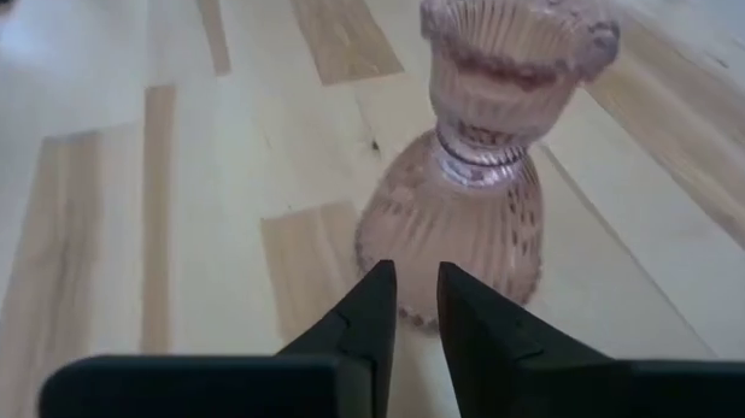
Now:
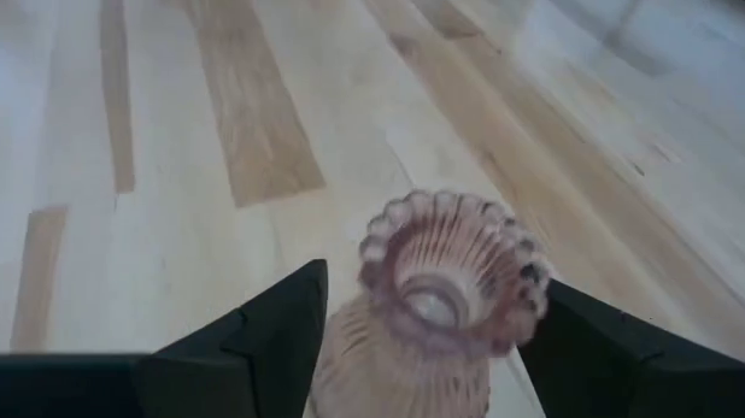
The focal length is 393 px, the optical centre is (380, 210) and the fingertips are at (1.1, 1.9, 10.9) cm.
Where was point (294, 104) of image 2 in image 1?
[368, 6]
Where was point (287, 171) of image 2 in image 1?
[367, 59]
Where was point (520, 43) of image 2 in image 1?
out of view
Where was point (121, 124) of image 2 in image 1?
[213, 17]
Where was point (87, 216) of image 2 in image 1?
[193, 91]
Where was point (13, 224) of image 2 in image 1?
[131, 97]
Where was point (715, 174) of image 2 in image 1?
out of view
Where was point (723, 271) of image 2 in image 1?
out of view
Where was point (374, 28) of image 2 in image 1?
out of view
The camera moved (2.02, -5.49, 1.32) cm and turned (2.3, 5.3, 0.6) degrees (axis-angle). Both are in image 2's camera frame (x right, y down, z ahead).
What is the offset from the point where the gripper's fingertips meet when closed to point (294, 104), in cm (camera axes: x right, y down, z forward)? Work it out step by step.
In image 1: (368, 6)
Lens distortion: small
Corrected for the turn = (368, 6) rotated by (-2.3, -5.3, -0.6) degrees = (330, 25)
Shift in y = 25 − 104 = -79 px
Pixels from centre = 25 − 210 = -185 px
Depth = (focal length × move down − pixels from centre × move ahead) ÷ shift = (393 × (-5.49) − (-185) × 1.32) ÷ (-79) = (-2157.57 − (-244.2)) ÷ (-79) = -1913.37 ÷ (-79) = 24.2 cm
Right of the camera = (x − centre x) × depth ÷ focal length = (294 − 380) × 24.2 ÷ 393 = -5.3 cm
Down from the camera = (y − centre y) × depth ÷ focal length = (104 − 210) × 24.2 ÷ 393 = -6.5 cm
From the fingertips = (right, down, depth) − fingertips = (-5.3, -6.5, 24.2) − (1.1, 1.9, 10.9) = (-6.4, -8.4, 13.3) cm
Is that point where the fingertips would close? no
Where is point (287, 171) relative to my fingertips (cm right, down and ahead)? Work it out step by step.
In image 1: (367, 59)
Lens distortion: small
Corrected for the turn = (367, 59) rotated by (-2.3, -5.3, -0.6) degrees = (329, 76)
Shift in y = 76 − 171 = -95 px
Pixels from centre = 76 − 210 = -134 px
Depth = (focal length × move down − pixels from centre × move ahead) ÷ shift = (393 × (-5.49) − (-134) × 1.32) ÷ (-95) = (-2157.57 − (-176.88)) ÷ (-95) = -1980.69 ÷ (-95) = 20.8 cm
Right of the camera = (x − centre x) × depth ÷ focal length = (287 − 380) × 20.8 ÷ 393 = -4.9 cm
Down from the camera = (y − centre y) × depth ÷ focal length = (171 − 210) × 20.8 ÷ 393 = -2.1 cm
From the fingertips = (right, down, depth) − fingertips = (-4.9, -2.1, 20.8) − (1.1, 1.9, 10.9) = (-6.0, -4.0, 9.9) cm
Is that point where the fingertips would close? no
